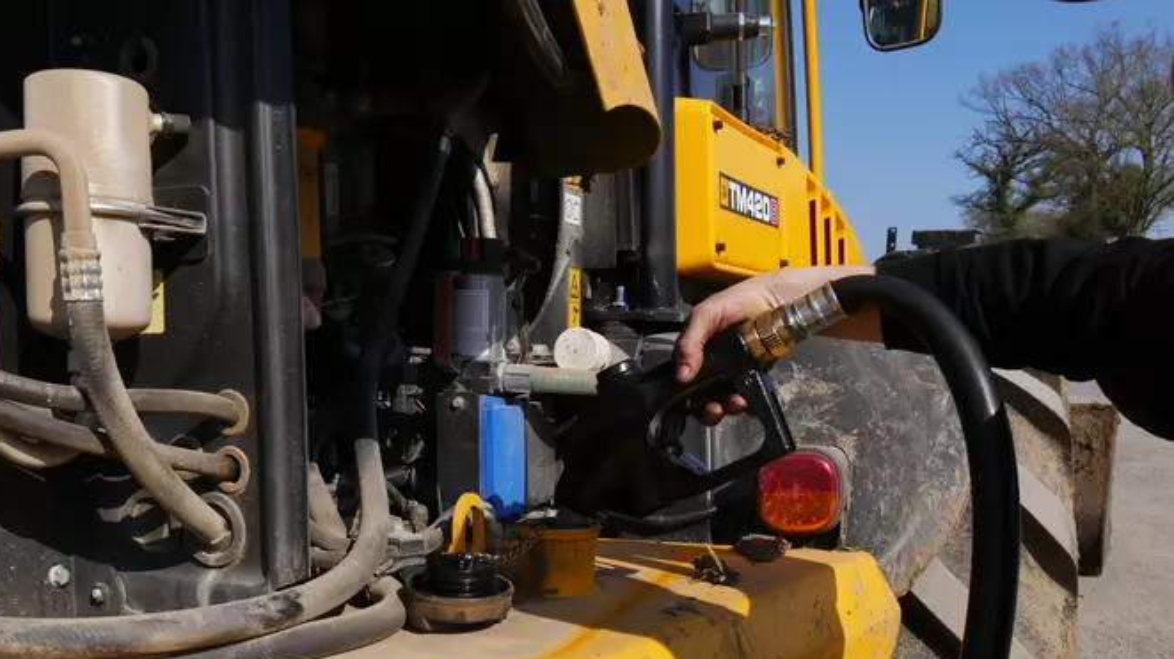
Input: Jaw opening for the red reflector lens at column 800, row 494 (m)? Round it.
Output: Around 0.1 m, I'd say.
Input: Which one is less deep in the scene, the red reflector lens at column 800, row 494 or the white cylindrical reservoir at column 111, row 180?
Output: The closer one is the white cylindrical reservoir.
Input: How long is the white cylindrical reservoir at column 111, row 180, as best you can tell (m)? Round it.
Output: 0.2 m end to end.
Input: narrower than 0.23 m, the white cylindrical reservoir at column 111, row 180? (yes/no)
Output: Yes.
